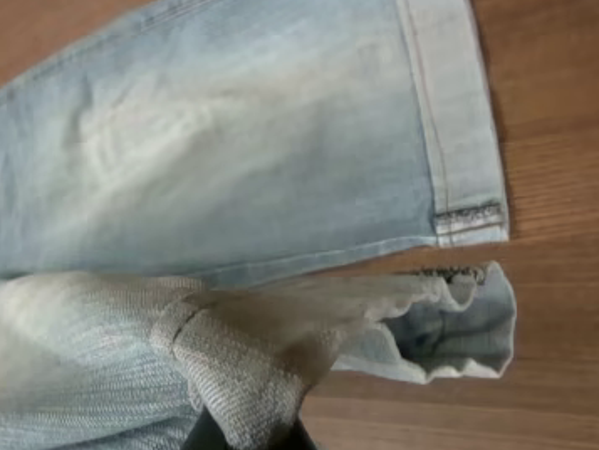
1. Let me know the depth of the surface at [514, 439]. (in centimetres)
28.4cm.
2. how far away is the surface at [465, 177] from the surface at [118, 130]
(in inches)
9.7in.
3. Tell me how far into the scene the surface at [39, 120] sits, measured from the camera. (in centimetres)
43.0cm.
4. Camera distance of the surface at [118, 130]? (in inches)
15.5in.
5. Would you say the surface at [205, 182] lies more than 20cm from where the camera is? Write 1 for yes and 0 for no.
1
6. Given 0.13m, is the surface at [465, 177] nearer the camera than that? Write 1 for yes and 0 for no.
0
